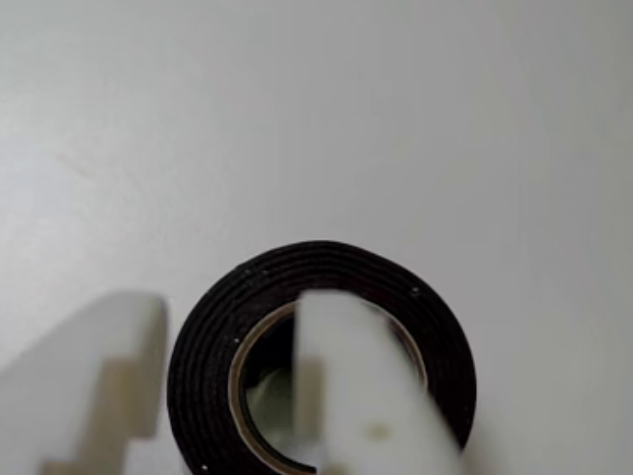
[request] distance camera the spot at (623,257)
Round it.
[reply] About 0.26 metres.
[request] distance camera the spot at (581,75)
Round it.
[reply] About 0.28 metres.
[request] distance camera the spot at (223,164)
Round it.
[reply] About 0.23 metres.
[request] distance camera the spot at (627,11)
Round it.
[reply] About 0.30 metres.
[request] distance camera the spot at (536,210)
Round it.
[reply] About 0.25 metres.
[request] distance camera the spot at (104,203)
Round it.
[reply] About 0.21 metres.
